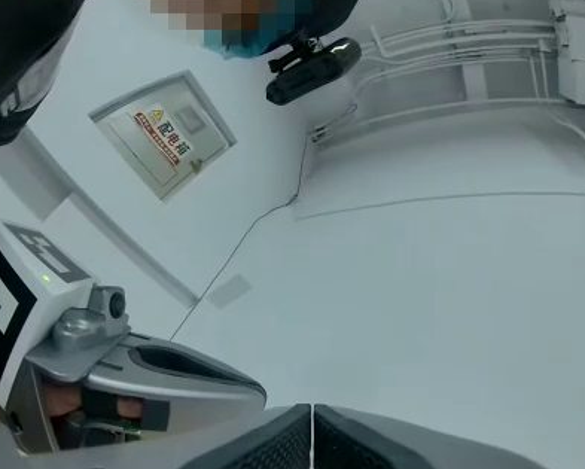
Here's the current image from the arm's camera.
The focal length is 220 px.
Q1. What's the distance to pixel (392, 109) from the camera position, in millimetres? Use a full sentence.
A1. In this image, the depth of pixel (392, 109) is roughly 1618 millimetres.

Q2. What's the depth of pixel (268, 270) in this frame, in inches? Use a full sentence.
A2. The camera is separated from pixel (268, 270) by 42 inches.

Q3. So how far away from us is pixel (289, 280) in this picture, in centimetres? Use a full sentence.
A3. The distance from the camera to pixel (289, 280) is 92 centimetres.

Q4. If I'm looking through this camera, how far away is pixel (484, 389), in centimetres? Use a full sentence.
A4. In camera coordinates, pixel (484, 389) has a depth of 31 centimetres.

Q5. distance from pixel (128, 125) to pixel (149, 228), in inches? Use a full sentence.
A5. Measured in 3D, the distance from pixel (128, 125) to pixel (149, 228) is 18 inches.

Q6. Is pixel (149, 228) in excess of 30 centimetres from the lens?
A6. Yes

